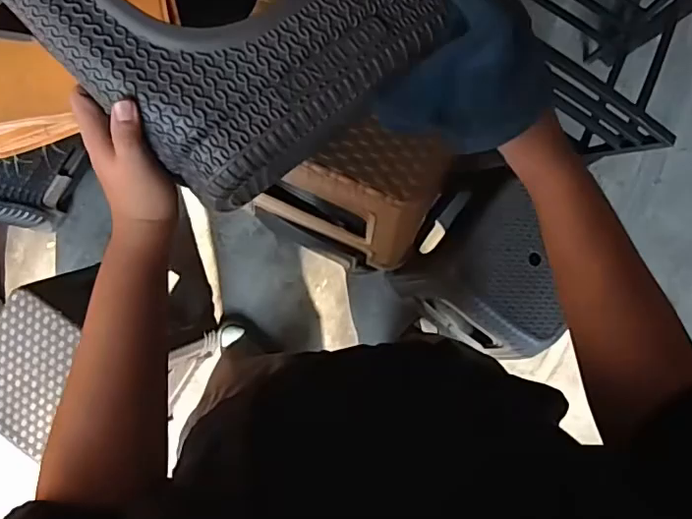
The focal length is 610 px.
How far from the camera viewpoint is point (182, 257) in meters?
1.644

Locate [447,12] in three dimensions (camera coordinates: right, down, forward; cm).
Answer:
(8.1, -18.6, 42.7)

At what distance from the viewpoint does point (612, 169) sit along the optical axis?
5.328ft

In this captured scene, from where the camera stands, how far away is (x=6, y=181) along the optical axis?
47.69 inches

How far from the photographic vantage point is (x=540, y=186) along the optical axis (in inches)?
17.48

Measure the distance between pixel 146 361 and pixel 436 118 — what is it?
30.1 cm

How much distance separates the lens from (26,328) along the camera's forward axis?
3.269 ft

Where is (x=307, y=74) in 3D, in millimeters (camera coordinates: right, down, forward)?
(-25, -128, 405)

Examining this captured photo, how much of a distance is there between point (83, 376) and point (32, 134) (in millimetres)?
452

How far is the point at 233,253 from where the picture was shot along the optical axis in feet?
5.346

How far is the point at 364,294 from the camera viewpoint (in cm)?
173.4

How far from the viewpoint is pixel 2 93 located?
67.9 cm

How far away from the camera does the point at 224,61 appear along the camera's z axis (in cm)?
39.5

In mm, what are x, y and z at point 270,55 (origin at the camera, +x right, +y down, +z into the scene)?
(-49, -141, 397)
